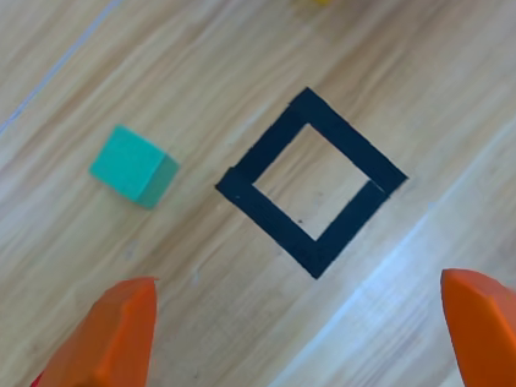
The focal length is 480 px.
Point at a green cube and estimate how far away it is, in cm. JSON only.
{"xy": [133, 165], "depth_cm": 32.3}
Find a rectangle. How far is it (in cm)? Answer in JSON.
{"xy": [356, 136], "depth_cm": 35.8}
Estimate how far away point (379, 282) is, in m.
0.355
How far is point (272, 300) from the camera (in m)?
0.358
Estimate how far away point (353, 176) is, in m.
0.358
